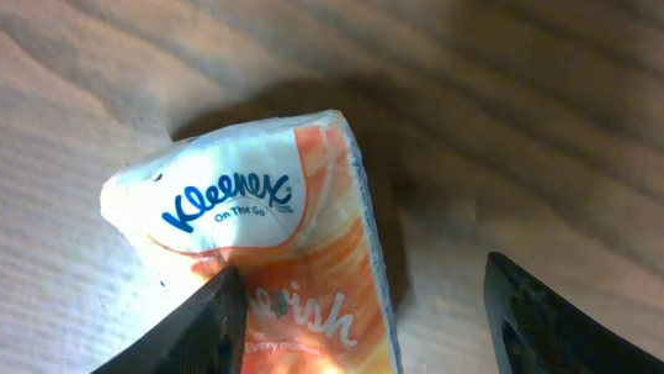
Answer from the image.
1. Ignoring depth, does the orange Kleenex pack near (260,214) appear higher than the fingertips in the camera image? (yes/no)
Yes
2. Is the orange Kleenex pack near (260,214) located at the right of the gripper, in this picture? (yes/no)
No
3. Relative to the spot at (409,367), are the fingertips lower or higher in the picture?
Higher
